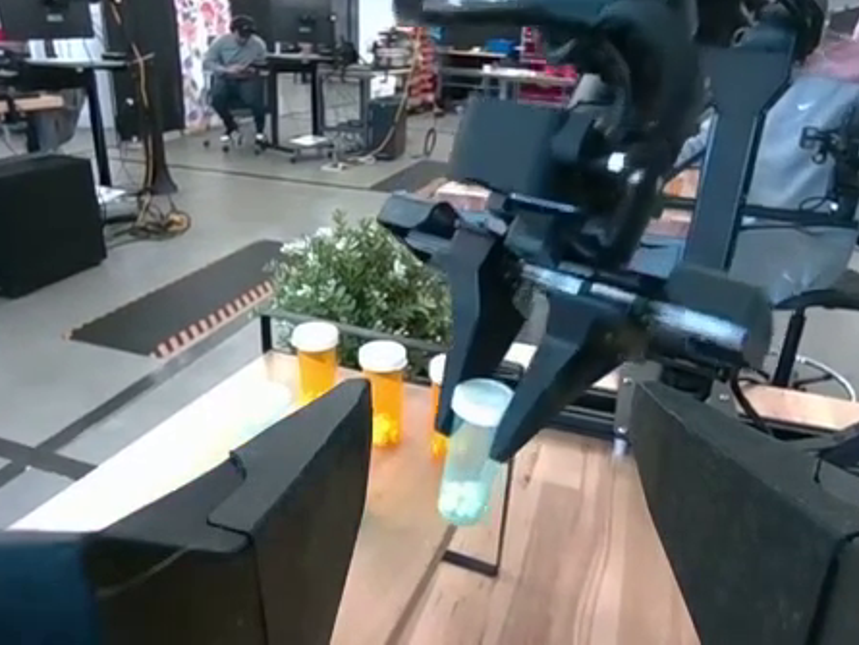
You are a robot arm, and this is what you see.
<question>In the left-right direction, how far is the white cap at (481, 394) from the fingers?</question>
<answer>Left by 1 millimeter.</answer>
<question>Along the approach direction, how far must the gripper still advance to reach the white cap at (481, 394)?
a. 287 millimeters
b. 189 millimeters
c. 125 millimeters</question>
<answer>c</answer>
